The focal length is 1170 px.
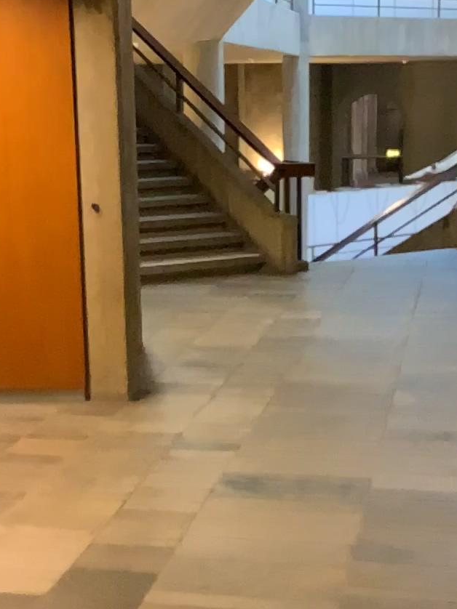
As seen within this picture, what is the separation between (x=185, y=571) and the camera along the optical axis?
3.68 m

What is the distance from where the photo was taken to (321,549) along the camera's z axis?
12.5 feet

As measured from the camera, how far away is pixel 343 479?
4.47 meters

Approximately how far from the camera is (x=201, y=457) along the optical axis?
4.75 metres
